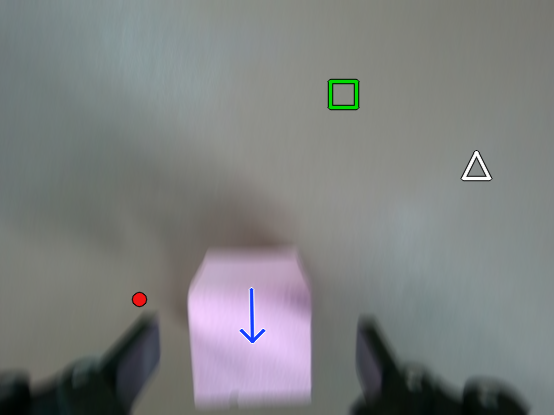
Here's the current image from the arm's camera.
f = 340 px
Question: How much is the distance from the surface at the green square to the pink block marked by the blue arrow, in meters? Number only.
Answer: 0.154

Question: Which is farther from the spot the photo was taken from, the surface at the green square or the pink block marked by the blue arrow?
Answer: surface at the green square

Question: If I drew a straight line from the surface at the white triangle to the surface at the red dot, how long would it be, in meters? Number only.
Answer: 0.240

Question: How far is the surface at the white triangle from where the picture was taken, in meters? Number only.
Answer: 0.221

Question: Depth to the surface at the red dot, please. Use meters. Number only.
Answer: 0.221

